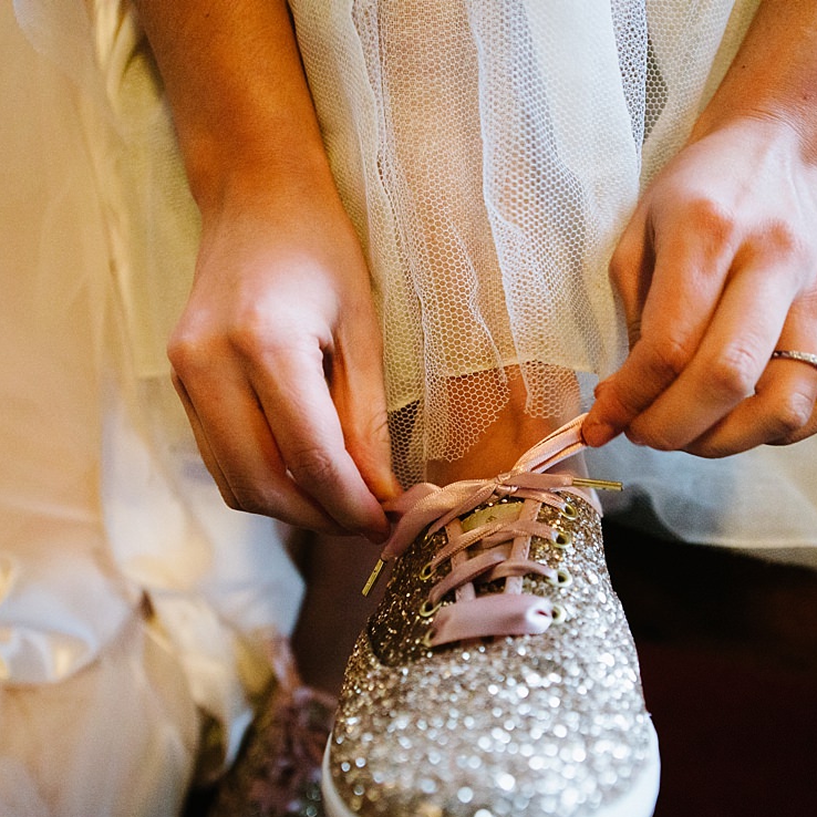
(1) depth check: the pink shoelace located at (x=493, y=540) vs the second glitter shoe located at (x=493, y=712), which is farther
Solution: The pink shoelace
